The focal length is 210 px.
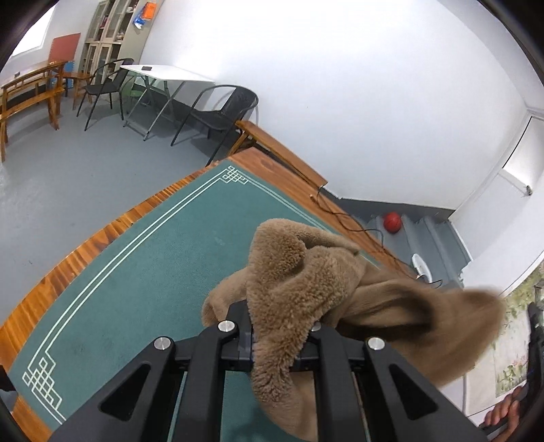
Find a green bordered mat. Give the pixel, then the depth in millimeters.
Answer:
[153,272], 300 millimeters

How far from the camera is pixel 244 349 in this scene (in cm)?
7.1

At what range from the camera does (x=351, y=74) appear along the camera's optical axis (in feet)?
4.39

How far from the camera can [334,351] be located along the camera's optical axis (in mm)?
63

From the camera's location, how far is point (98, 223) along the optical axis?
1.00 m

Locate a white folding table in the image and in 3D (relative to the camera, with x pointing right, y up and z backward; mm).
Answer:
(166, 73), at (-936, 1472, -1342)

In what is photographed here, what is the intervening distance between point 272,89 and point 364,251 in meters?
1.77

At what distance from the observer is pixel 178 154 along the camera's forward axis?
1.76 metres

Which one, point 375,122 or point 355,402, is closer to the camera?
point 355,402

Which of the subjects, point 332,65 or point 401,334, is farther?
point 332,65

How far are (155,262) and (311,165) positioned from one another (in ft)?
6.24

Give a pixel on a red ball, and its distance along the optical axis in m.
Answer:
(392, 221), 1.797 m

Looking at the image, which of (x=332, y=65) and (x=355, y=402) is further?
(x=332, y=65)

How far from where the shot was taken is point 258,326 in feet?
0.26

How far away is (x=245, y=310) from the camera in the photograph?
0.09 meters

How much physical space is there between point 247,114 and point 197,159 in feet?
2.23

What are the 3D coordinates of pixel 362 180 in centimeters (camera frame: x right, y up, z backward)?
(93.3, 51.0, -186.0)

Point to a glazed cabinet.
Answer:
(112,32)

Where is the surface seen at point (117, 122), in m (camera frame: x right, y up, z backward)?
(-1.691, 1.227, -1.644)

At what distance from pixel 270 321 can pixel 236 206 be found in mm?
433

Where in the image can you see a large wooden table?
(68, 261)

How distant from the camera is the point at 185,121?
1.71 meters
